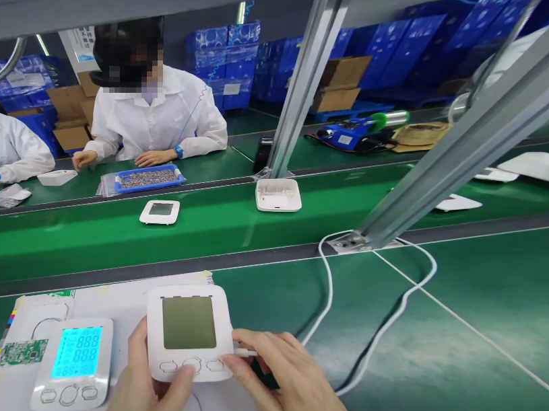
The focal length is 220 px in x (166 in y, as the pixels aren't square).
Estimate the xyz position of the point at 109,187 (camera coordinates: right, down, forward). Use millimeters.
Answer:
(-479, -89, 555)

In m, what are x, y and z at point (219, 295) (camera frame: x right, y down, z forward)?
(-0.055, 0.141, 0.249)

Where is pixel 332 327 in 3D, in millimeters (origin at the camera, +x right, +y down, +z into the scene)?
(78, 233, 368)

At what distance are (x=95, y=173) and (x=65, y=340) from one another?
34.51 inches

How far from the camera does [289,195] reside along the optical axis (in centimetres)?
65.4

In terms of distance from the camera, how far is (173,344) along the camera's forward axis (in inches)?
9.72

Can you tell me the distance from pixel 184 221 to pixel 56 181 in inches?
21.95

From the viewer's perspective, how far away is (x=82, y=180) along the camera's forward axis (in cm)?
68.2

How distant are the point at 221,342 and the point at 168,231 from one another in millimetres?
322

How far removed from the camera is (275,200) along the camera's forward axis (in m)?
0.630

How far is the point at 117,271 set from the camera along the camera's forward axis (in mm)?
314

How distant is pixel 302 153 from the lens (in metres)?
1.126

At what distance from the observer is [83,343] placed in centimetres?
20.2

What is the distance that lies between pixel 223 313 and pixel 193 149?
2.552 ft

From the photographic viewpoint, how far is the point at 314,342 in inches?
13.38

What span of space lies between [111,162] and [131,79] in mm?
549

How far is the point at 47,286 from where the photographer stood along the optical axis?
0.792 feet
